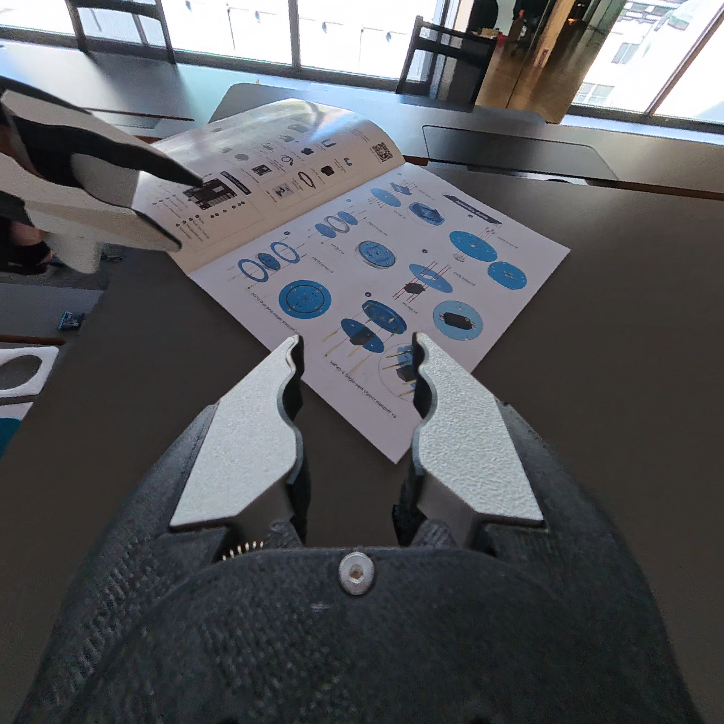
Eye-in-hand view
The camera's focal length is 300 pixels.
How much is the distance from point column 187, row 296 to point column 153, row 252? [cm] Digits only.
5.8
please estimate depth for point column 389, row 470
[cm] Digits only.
17.6
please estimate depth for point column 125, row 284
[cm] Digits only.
22.4
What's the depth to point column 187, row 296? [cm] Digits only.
22.5
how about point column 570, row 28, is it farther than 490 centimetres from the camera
No.
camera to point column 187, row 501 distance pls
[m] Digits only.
0.065
